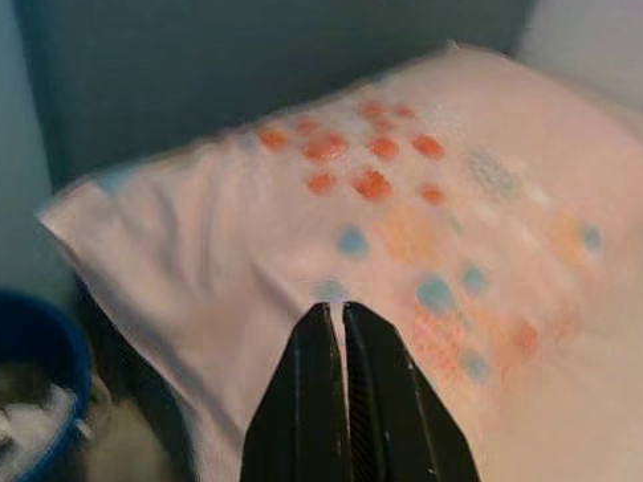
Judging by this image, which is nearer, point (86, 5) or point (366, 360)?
point (366, 360)

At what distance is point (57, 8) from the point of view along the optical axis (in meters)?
0.466

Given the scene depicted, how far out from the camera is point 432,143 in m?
0.493

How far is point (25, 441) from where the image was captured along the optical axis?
2.176ft

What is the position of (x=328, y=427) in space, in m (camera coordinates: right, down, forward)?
(0.001, 0.027, 0.077)

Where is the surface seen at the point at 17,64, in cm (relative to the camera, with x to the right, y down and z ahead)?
(-31.9, -18.6, 55.0)

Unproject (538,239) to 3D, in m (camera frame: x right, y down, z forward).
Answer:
(0.164, -0.001, 0.415)

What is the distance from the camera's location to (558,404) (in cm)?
46.4

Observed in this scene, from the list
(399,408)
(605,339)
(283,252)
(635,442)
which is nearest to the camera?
(399,408)

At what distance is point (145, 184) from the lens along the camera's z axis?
0.431 metres

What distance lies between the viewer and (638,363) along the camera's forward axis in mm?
516

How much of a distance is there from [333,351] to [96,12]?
509mm

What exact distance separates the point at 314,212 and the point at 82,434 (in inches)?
17.91

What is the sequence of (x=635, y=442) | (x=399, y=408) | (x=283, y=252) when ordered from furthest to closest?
(x=635, y=442)
(x=283, y=252)
(x=399, y=408)

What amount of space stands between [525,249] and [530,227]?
0.026 meters

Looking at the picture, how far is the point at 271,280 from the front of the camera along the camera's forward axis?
0.353 metres

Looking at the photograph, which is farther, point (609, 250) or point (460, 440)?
point (609, 250)

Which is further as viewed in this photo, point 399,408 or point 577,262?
point 577,262

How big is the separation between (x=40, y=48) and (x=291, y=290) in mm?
344

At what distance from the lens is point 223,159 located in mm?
445

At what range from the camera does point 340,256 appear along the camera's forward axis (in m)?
0.376

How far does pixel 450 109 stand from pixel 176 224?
0.299m

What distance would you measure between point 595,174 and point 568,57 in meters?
0.610
